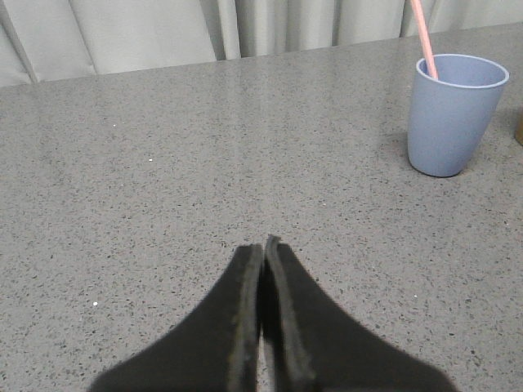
The distance between the lens and the pink chopstick is 14.9 in.
The distance between the lens and the blue cup is 13.8 in.
The real-world length of the blue cup comes to approximately 4.6 in.
